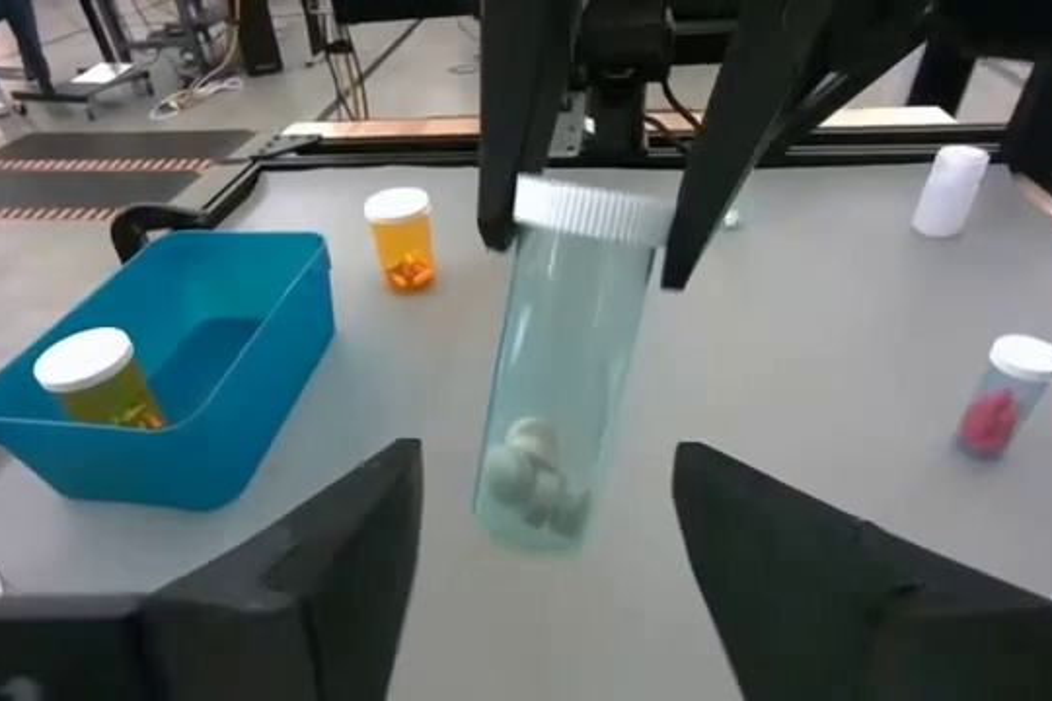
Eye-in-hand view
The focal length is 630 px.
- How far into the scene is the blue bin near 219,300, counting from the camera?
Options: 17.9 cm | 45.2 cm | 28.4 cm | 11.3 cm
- 45.2 cm
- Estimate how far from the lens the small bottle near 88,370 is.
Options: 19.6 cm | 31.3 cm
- 31.3 cm
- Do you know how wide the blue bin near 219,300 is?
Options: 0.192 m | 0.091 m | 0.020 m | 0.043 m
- 0.192 m
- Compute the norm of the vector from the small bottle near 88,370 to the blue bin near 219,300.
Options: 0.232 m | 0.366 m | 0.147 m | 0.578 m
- 0.147 m
